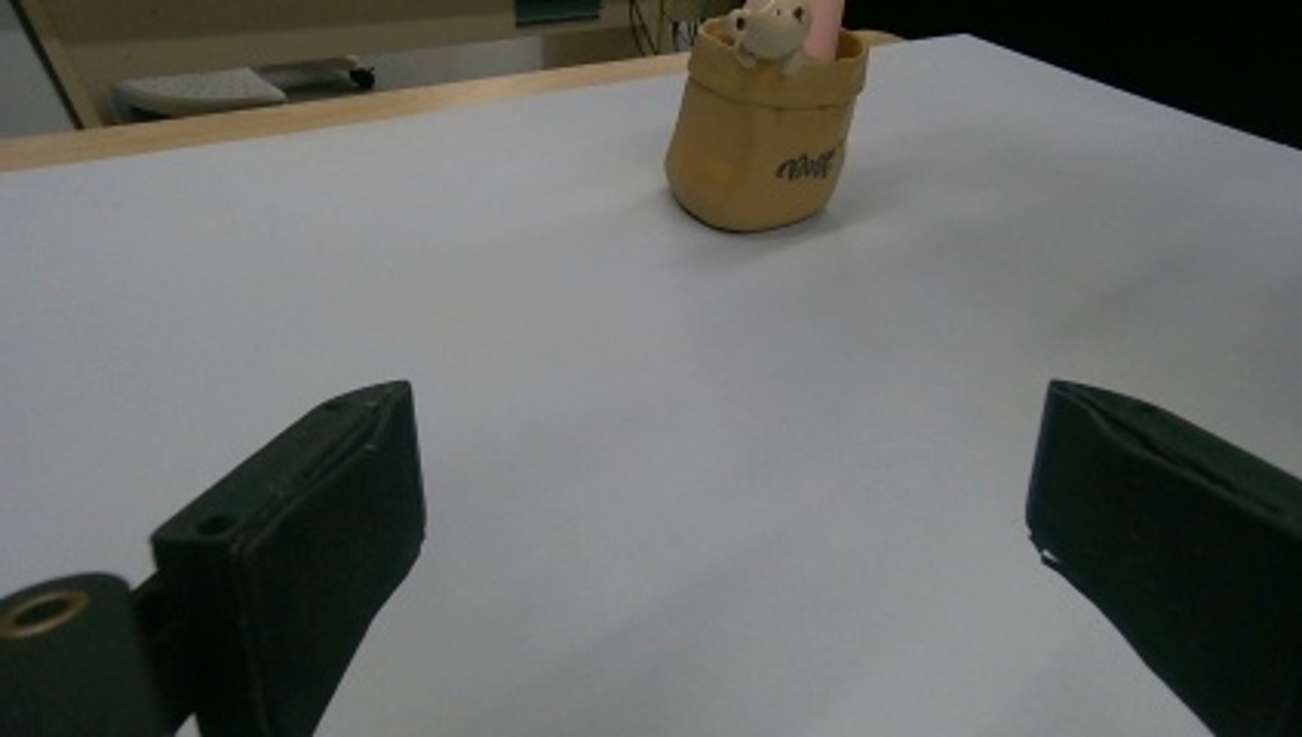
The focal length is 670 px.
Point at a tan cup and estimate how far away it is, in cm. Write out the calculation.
Pixel: (756, 145)
Endpoints: (684, 107), (843, 144)
Apparent size = √((843 - 684)² + (144 - 107)²) = 163 px
Physical size ≈ 7.3 cm
Distance = focal length · physical size / apparent size = 670 · 7.3 / 163 = 30.0 cm
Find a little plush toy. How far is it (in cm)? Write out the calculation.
Pixel: (766, 35)
Endpoints: (738, 38), (803, 38)
Apparent size = 803 - 738 = 65 px
Physical size ≈ 2.4 cm
Distance = focal length · physical size / apparent size = 670 · 2.4 / 65 = 24.7 cm
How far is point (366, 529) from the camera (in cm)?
7.5
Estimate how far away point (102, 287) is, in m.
0.245
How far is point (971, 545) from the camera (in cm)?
19.1
